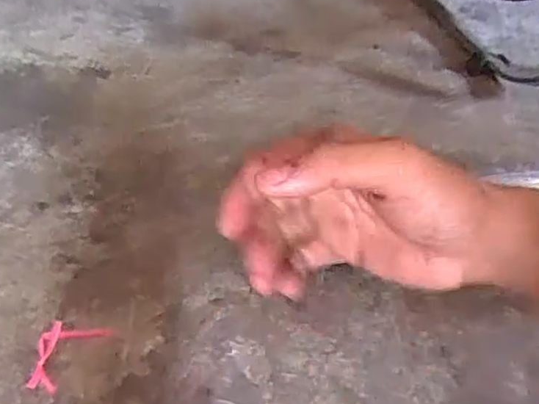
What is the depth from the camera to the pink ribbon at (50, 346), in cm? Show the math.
Opposite edges: (92, 328), (32, 389)
Physical span parallel to the image plane ≈ 8.8 cm
Span in pixels = sqrt((92 - 32)^2 + (389 - 328)^2) = 86 px
Focal length ≈ 590 px
Distance = focal length * physical span / span in pixels = 590 * 8.8 / 86 = 60.4 cm
